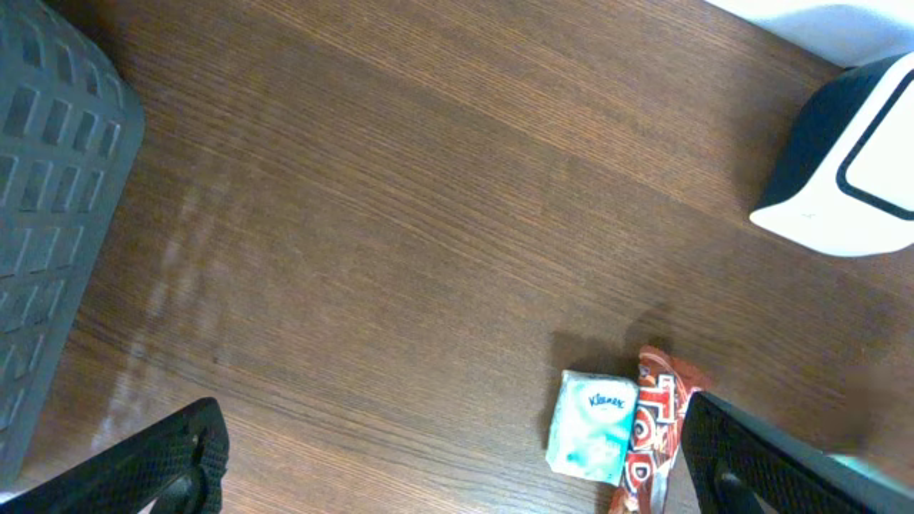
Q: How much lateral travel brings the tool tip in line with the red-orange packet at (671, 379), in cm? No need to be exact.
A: 15cm to the right
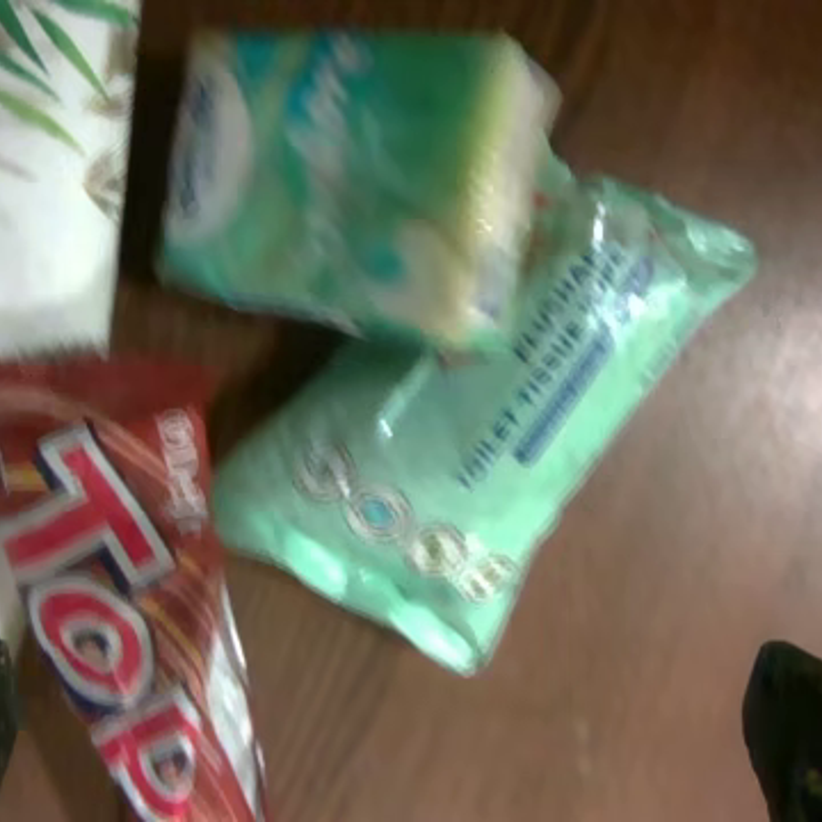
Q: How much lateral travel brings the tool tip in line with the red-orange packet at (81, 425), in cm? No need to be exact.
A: 6cm to the left
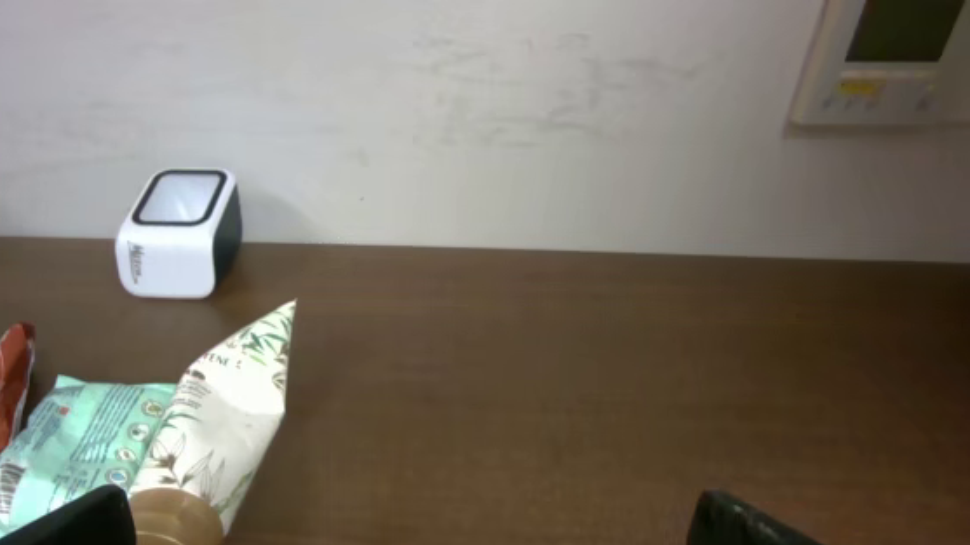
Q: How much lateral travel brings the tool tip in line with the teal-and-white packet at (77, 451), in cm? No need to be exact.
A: 18cm to the left
